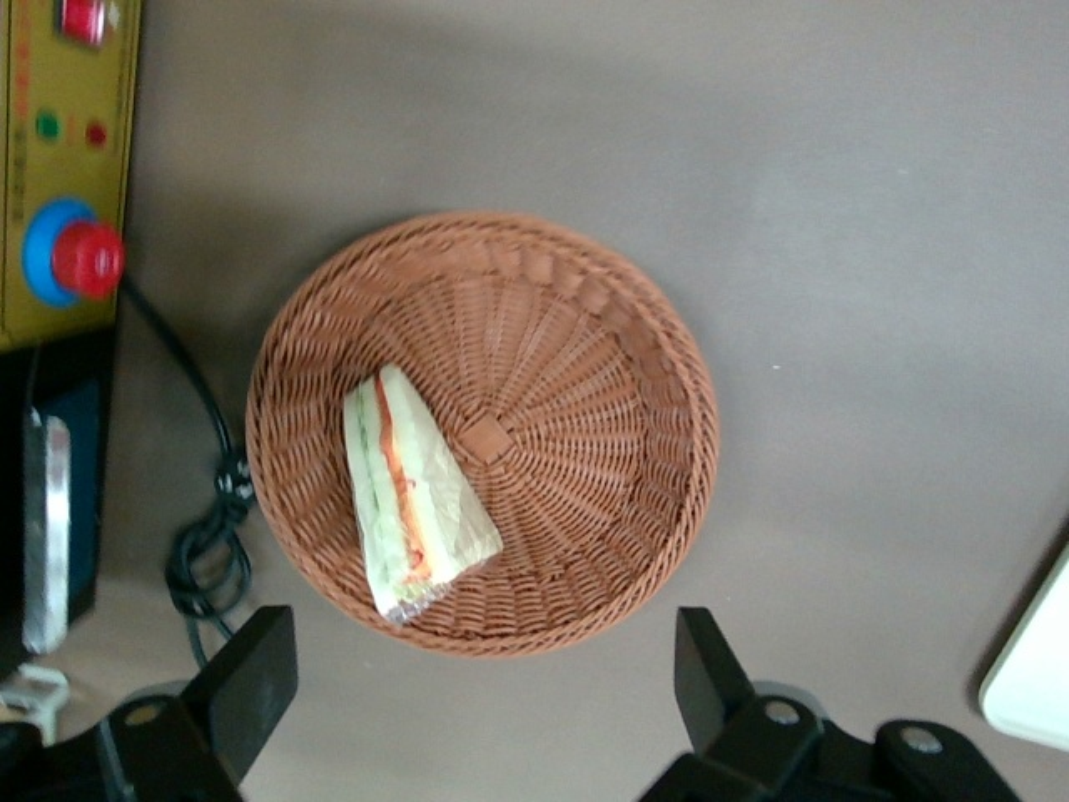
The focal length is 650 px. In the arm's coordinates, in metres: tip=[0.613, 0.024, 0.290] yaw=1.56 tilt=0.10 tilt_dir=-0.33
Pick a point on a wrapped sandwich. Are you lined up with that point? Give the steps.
Wrapped sandwich: pixel (410, 493)
Going straight down, the gripper lands at: (530, 382)
Gap right in the image: about -0.067 m
Gap up in the image: about -0.050 m
Image right, in the arm's axes = (cos(yaw), sin(yaw)) = (cos(1.56), sin(1.56)) = (0.011, 1.000)
Image up, in the arm's axes = (-sin(yaw), cos(yaw)) = (-1.000, 0.011)
Move = gap right * image right + gap up * image up = -0.067 * (0.011, 1.000) + (-0.050) * (-1.000, 0.011) = (0.049, -0.068) m
Goal = tip + move = (0.613, 0.024) + (0.049, -0.068) = (0.662, -0.044) m
Length of the move = sqrt(0.049^2 + (-0.068)^2) = 0.084 m
Lined up (within 0.02 m)? 0.084 >= 0.02, so no
